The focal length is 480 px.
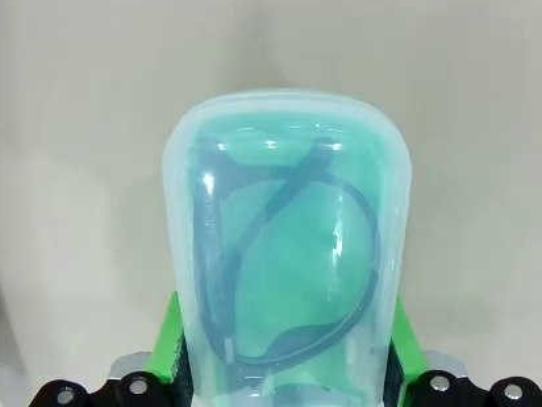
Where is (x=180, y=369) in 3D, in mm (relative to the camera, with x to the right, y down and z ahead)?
(-24, 43, 119)

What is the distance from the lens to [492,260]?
206 millimetres

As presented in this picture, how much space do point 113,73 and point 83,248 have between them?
3.30 inches

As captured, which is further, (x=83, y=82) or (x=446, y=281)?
(x=446, y=281)

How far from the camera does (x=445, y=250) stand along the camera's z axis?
20.5cm

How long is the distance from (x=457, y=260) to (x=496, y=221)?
2.5 cm

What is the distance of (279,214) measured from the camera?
0.12 metres

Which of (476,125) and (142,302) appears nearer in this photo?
(476,125)

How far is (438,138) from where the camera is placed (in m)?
0.18

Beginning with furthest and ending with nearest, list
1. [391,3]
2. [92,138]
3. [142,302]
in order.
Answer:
[142,302]
[92,138]
[391,3]

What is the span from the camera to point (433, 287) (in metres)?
0.21

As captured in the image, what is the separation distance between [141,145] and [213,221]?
0.09m

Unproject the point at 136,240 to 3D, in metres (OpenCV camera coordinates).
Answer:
(-0.061, 0.017, 0.211)

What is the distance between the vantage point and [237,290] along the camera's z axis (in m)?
0.12

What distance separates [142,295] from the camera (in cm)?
22.2

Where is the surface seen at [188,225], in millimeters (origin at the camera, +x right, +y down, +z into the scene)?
(-21, 6, 120)

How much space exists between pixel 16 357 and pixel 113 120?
163 millimetres

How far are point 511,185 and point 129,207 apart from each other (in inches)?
6.63

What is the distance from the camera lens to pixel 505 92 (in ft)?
0.58

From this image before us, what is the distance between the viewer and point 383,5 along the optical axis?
6.52 inches

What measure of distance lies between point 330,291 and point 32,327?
0.19 metres

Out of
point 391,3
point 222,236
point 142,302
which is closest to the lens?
point 222,236
